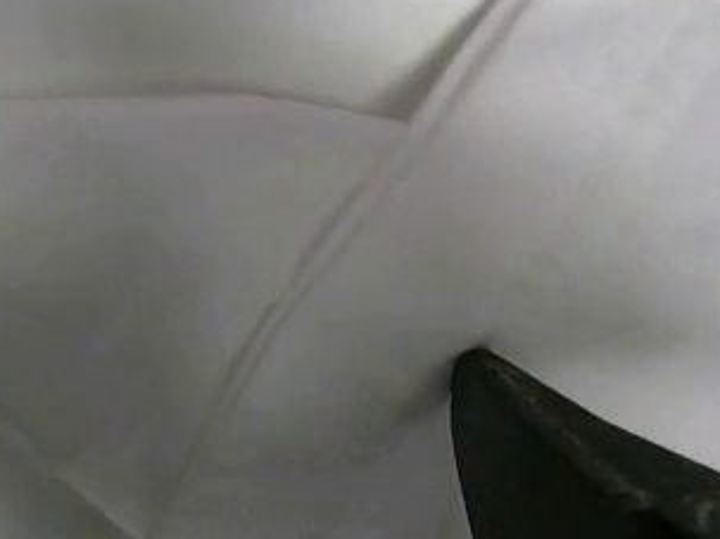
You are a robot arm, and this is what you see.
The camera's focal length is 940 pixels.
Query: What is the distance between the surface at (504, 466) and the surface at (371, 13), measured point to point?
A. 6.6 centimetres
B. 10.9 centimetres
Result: A
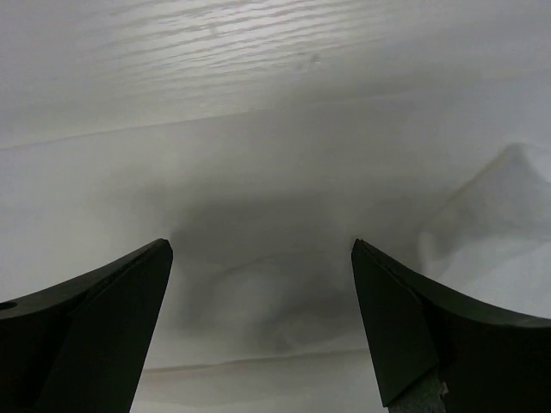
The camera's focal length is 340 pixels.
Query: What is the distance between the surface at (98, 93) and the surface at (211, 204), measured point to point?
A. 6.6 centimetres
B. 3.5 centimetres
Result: A
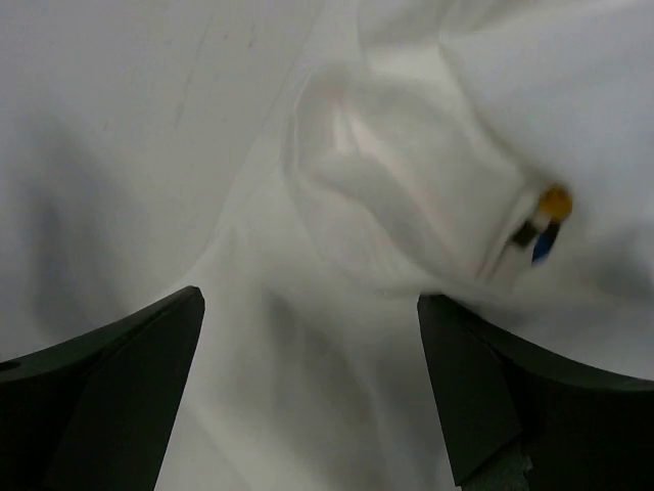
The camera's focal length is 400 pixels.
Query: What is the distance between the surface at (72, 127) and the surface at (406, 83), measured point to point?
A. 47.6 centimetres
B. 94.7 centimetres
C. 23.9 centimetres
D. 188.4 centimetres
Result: C
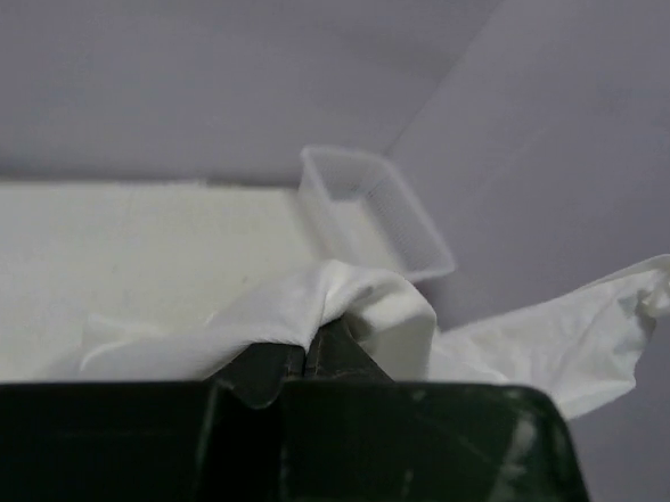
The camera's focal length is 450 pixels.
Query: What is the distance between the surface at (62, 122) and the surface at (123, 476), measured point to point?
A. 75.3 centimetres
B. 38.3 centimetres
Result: A
